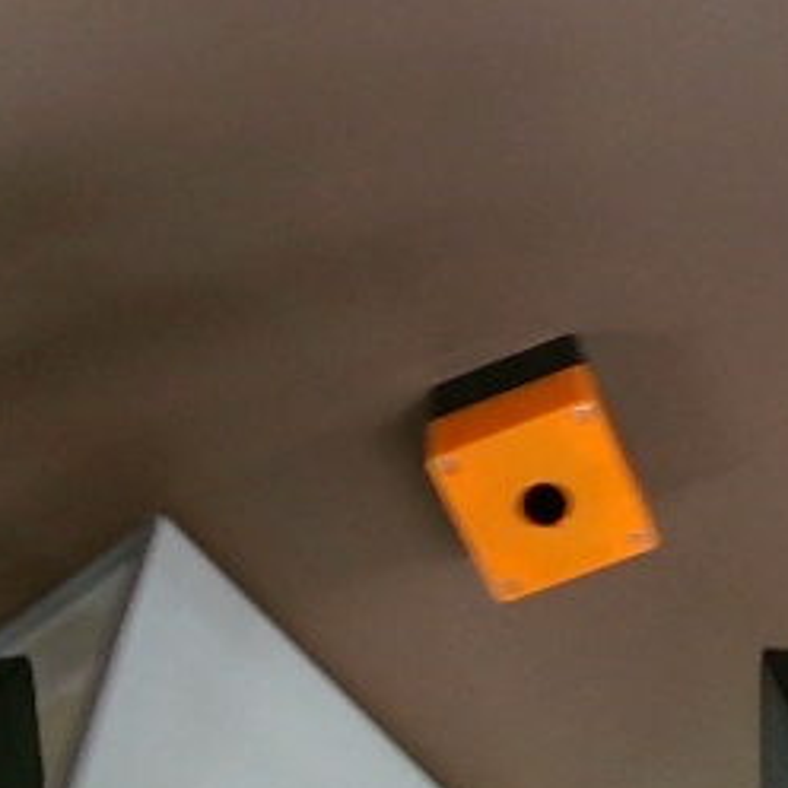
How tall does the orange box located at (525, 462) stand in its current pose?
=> about 63 mm
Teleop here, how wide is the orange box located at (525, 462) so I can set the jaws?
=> about 75 mm
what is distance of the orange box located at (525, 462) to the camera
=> about 501 mm
